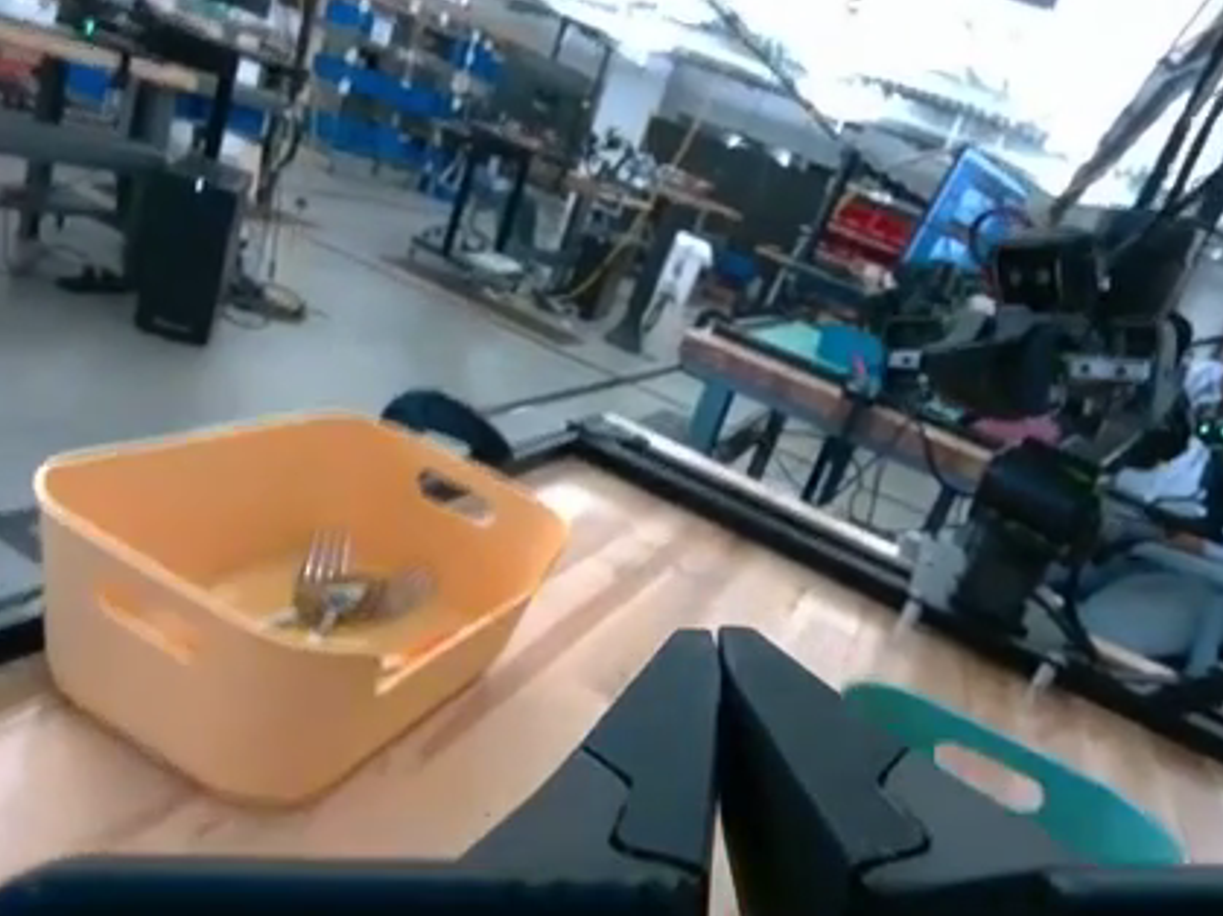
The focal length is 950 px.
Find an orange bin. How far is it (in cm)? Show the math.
Pixel: (185, 517)
Edge pixels: (48, 633), (534, 589)
Span in pixels = √((534 − 48)² + (633 − 589)²) = 488 px
True span ≈ 20.2 cm
Depth = focal length × true span / span in pixels = 950 × 20.2 / 488 = 39.3 cm
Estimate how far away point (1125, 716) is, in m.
0.71
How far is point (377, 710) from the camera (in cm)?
33.9
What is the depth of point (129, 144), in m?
3.32
